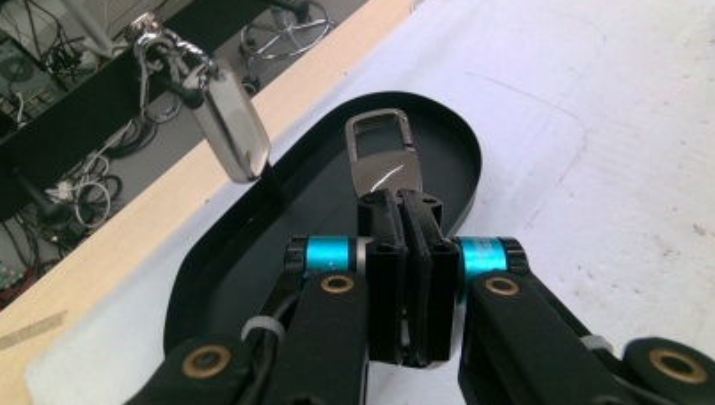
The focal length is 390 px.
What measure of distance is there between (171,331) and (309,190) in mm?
154

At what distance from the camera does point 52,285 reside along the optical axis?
35.8 cm

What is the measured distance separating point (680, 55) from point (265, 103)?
0.425 metres

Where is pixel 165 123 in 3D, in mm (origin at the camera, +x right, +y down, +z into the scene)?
(-680, -280, 1364)

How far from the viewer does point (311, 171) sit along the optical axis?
0.355 meters

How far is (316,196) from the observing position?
343 mm

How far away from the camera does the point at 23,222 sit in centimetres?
117.6

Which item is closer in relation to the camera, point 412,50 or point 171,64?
point 171,64

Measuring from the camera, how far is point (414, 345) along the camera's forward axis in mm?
84

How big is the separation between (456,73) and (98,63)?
1.702 m

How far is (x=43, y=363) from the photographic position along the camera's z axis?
30.0cm

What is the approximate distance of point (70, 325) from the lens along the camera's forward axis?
1.093ft

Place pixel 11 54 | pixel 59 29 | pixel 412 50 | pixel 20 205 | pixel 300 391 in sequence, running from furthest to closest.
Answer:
1. pixel 59 29
2. pixel 11 54
3. pixel 412 50
4. pixel 20 205
5. pixel 300 391

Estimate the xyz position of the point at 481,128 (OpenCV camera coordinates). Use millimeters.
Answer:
(116, -69, 359)

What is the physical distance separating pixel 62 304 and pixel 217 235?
16.9 centimetres

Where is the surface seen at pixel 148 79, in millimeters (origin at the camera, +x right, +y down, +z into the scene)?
(-91, -54, 167)

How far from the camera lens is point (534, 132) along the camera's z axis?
350mm

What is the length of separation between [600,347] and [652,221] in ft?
0.983

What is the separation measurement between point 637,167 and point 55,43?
2075 mm

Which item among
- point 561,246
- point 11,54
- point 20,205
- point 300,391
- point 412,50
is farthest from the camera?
point 11,54

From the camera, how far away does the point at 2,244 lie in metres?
1.122

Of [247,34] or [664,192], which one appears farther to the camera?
[247,34]

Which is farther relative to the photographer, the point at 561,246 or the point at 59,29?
the point at 59,29
